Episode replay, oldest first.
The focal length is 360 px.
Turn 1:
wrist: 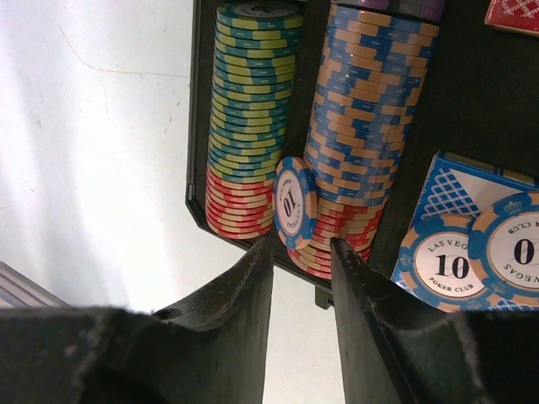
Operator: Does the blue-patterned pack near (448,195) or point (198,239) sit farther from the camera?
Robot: point (198,239)
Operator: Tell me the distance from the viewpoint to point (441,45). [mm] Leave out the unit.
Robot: 116
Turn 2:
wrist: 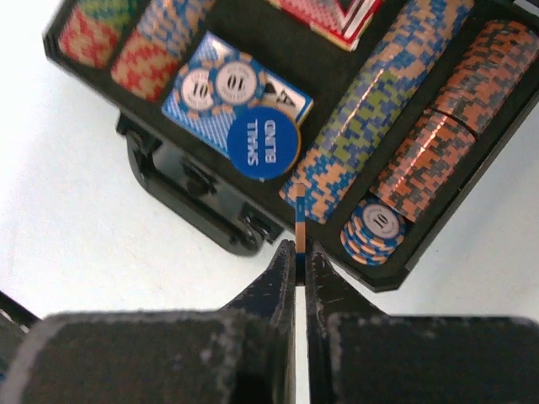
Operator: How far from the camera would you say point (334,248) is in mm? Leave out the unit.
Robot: 254
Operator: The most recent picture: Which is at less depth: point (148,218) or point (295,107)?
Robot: point (295,107)
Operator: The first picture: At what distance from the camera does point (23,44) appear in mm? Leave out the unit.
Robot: 337
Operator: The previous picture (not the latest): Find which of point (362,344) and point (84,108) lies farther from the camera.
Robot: point (84,108)
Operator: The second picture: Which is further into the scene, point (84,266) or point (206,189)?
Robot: point (84,266)
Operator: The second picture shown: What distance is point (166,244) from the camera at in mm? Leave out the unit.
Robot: 344
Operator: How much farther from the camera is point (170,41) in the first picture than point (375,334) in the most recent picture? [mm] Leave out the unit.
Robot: 215
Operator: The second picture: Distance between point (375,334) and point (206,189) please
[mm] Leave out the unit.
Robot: 263
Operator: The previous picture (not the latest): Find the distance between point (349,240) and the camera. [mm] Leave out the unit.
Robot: 147
